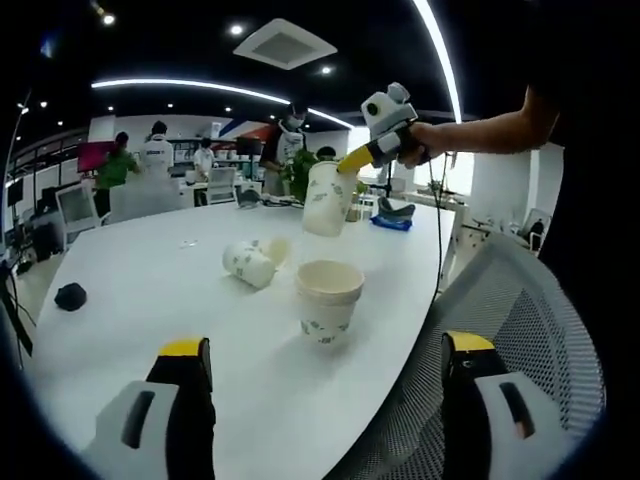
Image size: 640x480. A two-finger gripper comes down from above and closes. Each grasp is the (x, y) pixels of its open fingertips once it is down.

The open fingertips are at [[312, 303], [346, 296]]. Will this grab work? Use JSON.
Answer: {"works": false, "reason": "too_narrow"}

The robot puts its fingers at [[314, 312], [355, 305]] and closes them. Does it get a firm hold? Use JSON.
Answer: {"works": false, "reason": "too_narrow"}

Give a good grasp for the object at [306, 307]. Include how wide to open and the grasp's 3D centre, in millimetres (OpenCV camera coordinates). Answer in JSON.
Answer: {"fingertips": [[287, 292], [368, 300]], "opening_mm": 90, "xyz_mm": [3, 63, 226]}

